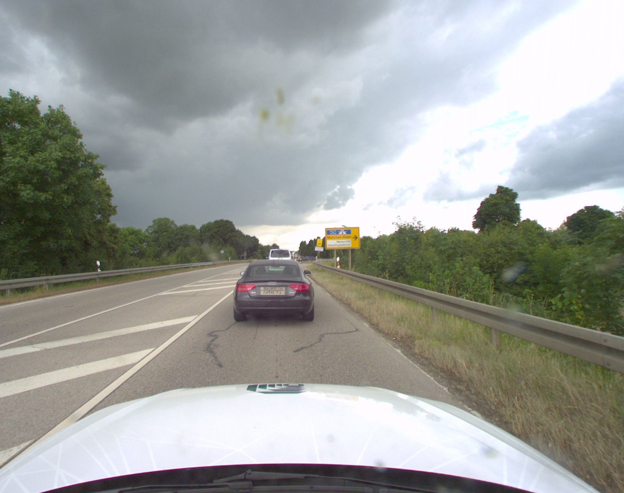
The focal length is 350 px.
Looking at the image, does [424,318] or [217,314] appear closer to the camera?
[424,318]

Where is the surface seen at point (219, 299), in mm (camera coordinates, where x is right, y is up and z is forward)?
(-3221, -1782, 11560)

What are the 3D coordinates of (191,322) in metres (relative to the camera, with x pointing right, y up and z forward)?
(-2.74, -1.68, 7.53)

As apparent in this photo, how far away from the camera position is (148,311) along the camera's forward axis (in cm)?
903

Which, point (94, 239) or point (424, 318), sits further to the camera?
point (94, 239)

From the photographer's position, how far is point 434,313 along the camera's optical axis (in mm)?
7209

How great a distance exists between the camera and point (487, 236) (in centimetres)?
2828

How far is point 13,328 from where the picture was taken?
6.65m

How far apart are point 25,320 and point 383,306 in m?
8.49

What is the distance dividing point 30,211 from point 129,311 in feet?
32.2

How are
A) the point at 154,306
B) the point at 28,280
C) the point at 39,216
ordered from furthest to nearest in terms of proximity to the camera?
the point at 39,216, the point at 28,280, the point at 154,306

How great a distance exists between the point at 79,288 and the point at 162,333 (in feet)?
36.9

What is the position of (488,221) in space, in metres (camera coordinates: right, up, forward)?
(15.33, 2.19, 33.36)

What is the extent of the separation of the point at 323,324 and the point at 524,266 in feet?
60.7

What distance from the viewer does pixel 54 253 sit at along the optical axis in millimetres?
17946

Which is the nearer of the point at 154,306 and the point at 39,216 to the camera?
the point at 154,306

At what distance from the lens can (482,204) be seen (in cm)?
3279

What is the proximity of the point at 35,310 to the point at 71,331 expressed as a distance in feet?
12.5

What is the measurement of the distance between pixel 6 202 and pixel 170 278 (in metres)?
10.8

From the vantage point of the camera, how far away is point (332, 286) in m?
14.5

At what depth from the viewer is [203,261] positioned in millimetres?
48665

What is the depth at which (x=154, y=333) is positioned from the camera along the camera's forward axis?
650cm

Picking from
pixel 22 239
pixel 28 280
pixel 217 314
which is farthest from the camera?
pixel 22 239
